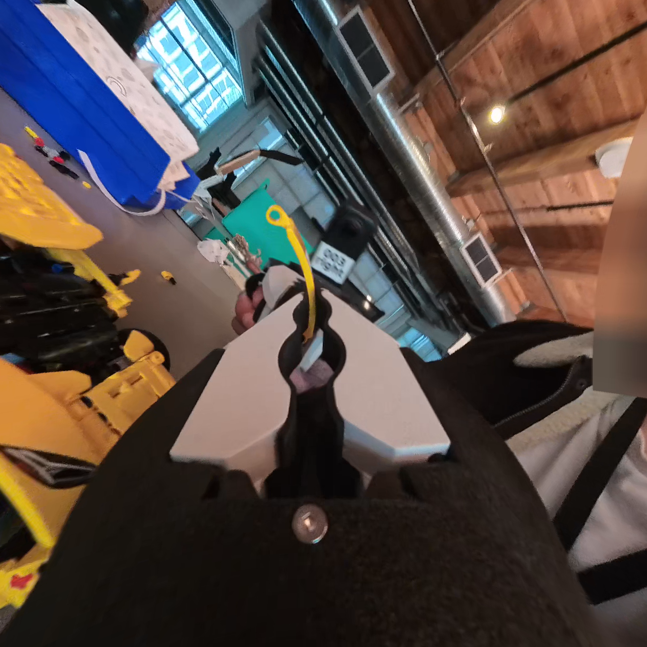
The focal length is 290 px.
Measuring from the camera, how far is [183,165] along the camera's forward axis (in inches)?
22.42

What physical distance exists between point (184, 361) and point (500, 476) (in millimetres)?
269

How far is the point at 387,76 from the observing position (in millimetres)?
2988

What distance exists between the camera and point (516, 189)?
3.511 m

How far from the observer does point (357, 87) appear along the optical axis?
10.317 ft

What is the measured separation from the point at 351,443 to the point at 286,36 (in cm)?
648.9

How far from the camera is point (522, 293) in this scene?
4617 millimetres

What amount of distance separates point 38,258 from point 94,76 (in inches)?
14.87

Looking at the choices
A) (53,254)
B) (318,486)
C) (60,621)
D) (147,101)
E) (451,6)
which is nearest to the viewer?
(60,621)

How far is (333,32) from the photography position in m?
2.821

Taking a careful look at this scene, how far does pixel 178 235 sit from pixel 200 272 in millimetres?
121

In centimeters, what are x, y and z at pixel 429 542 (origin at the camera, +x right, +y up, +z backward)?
(1.7, -3.6, -4.8)

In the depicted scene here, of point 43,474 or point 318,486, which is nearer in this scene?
point 43,474

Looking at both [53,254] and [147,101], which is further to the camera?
[147,101]

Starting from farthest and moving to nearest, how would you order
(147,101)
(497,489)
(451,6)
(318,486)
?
1. (451,6)
2. (147,101)
3. (318,486)
4. (497,489)

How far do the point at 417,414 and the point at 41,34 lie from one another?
0.579 m

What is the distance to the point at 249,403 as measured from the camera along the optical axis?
0.076m

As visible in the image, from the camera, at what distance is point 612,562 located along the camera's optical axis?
0.199 meters

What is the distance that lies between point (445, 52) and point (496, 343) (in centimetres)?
339.5

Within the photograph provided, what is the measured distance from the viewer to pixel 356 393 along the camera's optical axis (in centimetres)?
8.0

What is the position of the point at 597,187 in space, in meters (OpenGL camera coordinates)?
(2.519, 1.250, -2.735)

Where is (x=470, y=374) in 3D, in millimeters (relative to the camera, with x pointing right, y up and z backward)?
(174, -62, -353)

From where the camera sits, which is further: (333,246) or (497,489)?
(333,246)
